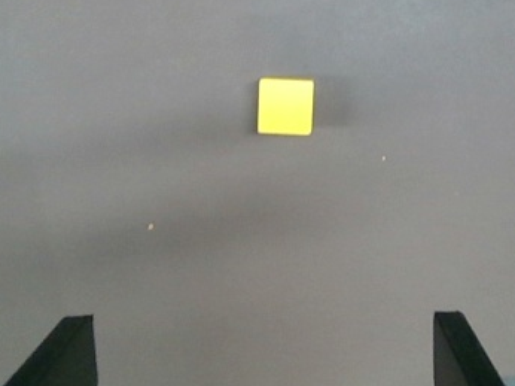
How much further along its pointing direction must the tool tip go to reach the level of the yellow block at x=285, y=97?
Approximately 367 mm
